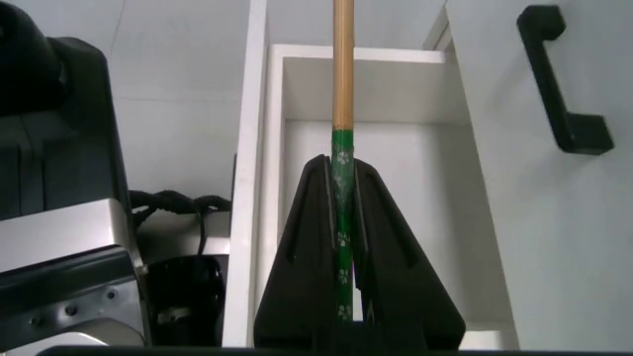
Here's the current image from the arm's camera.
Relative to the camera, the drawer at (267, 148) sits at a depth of 339 mm.
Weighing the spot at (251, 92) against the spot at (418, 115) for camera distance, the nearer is the spot at (251, 92).
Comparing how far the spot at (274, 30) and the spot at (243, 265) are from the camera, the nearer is the spot at (243, 265).
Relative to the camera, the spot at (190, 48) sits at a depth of 927 mm.
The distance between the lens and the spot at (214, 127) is 828 mm.
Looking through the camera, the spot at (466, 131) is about 493 mm away.
